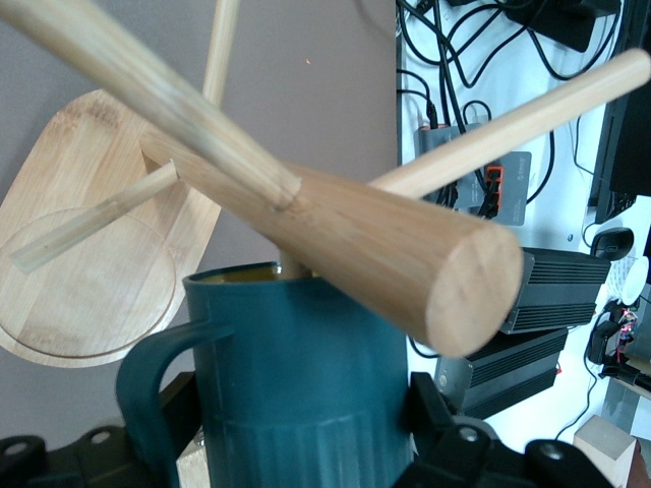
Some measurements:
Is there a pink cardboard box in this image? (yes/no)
No

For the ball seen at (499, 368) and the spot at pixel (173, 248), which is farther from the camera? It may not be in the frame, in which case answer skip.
skip

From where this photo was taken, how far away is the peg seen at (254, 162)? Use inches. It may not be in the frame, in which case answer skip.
Approx. 3.4 inches

